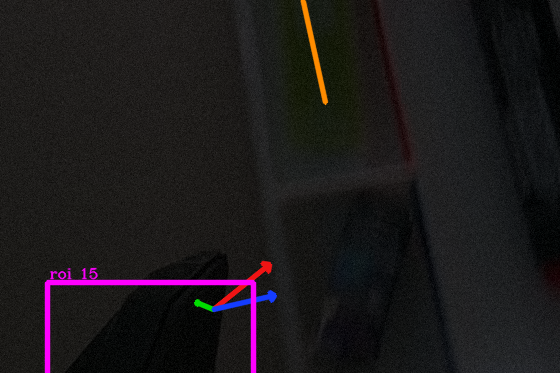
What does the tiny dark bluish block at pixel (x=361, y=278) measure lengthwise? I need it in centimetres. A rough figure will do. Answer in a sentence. The object referred to as the tiny dark bluish block at pixel (x=361, y=278) is roughly 4 cm long.
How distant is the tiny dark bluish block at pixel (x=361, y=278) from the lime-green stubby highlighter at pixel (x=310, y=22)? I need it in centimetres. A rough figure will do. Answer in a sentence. The estimated distance from the tiny dark bluish block at pixel (x=361, y=278) to the lime-green stubby highlighter at pixel (x=310, y=22) is 7 cm.
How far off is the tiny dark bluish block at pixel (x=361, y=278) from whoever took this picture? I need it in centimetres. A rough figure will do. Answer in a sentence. The z-distance from the camera to the tiny dark bluish block at pixel (x=361, y=278) is 16 cm.
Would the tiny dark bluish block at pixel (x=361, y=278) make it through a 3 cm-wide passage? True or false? True
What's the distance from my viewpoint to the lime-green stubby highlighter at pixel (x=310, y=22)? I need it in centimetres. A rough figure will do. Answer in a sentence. The scene depth at the lime-green stubby highlighter at pixel (x=310, y=22) is 18 cm.
